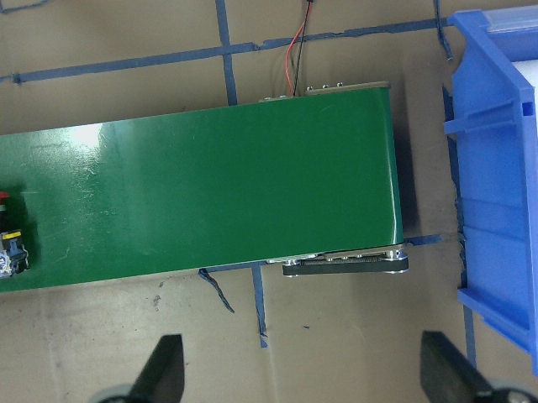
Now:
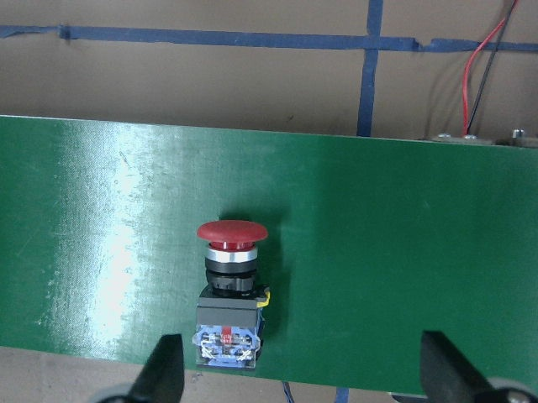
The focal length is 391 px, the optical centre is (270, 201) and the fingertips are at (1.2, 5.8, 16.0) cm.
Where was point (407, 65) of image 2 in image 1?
[251, 60]
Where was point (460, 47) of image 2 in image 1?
[282, 43]
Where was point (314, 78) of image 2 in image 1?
[193, 79]
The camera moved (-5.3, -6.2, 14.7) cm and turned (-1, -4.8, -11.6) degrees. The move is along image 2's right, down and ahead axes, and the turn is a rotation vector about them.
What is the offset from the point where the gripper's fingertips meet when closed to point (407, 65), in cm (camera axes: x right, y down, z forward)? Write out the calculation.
Same point in image 1: (251, 60)
Lens distortion: small
Without the rotation = (251, 60) rotated by (1, 4.8, 11.6) degrees = (313, 54)
Shift in x = 313 - 407 = -94 px
Pixels from centre = 313 - 270 = 43 px
Depth = (focal length · move right - pixels from centre · move ahead) / shift = (391 · (-5.3) - 43 · 14.7) / (-94) = (-2072.3 - 632.1) / (-94) = -2704.4 / (-94) = 28.8 cm
Right of the camera = (x - centre x) · depth / focal length = (407 - 270) · 28.8 / 391 = 10.1 cm
Down from the camera = (y - centre y) · depth / focal length = (65 - 201) · 28.8 / 391 = -10.0 cm
Offset = (right, down, depth) - fingertips = (10.1, -10.0, 28.8) - (1.2, 5.8, 16.0) = (8.9, -15.8, 12.8) cm
If I closed now, would that point be between the fingertips? no
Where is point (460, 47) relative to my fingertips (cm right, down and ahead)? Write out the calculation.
Same point in image 1: (282, 43)
Lens distortion: small
Without the rotation = (282, 43) rotated by (1, 4.8, 11.6) degrees = (348, 43)
Shift in x = 348 - 460 = -112 px
Pixels from centre = 348 - 270 = 78 px
Depth = (focal length · move right - pixels from centre · move ahead) / shift = (391 · (-5.3) - 78 · 14.7) / (-112) = (-2072.3 - 1146.6) / (-112) = -3218.9 / (-112) = 28.7 cm
Right of the camera = (x - centre x) · depth / focal length = (460 - 270) · 28.7 / 391 = 13.9 cm
Down from the camera = (y - centre y) · depth / focal length = (47 - 201) · 28.7 / 391 = -11.3 cm
Offset = (right, down, depth) - fingertips = (13.9, -11.3, 28.7) - (1.2, 5.8, 16.0) = (12.7, -17.1, 12.7) cm
If I closed now, would that point be between the fingertips? no
